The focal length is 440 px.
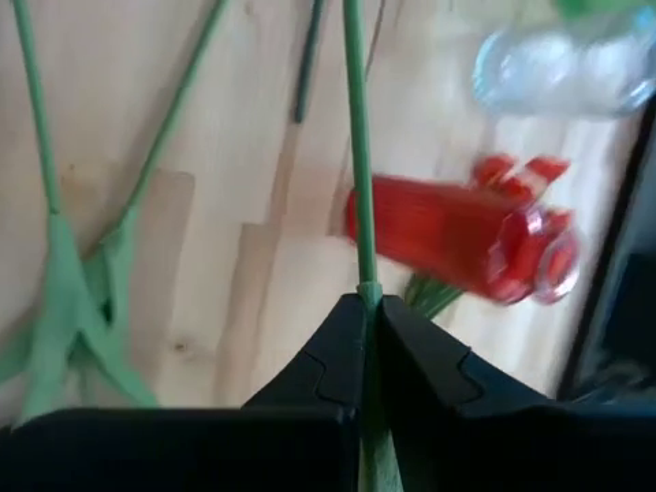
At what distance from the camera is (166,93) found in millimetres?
213

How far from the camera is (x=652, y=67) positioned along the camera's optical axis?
24.1 centimetres

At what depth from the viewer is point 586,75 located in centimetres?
25.9

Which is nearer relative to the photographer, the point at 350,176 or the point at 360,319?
the point at 360,319

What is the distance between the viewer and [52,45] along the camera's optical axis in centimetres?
18.5

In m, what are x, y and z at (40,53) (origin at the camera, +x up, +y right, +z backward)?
(0.079, -0.119, -0.184)

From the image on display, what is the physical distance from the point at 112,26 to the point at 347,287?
19.7cm

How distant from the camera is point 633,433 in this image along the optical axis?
3.4 centimetres

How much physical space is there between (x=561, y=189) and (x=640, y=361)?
7.974 ft

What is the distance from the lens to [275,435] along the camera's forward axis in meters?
0.034

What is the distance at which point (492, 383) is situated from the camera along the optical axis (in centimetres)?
6.4

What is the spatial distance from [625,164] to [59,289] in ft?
1.745

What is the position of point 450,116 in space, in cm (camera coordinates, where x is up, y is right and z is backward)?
(9.3, 8.8, -31.7)

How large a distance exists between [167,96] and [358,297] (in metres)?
0.163

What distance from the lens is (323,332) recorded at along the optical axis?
83 mm

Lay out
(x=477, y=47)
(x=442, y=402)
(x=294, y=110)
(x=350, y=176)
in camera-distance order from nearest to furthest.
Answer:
(x=442, y=402), (x=294, y=110), (x=350, y=176), (x=477, y=47)

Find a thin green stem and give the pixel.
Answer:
[357,151]

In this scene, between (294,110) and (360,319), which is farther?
(294,110)
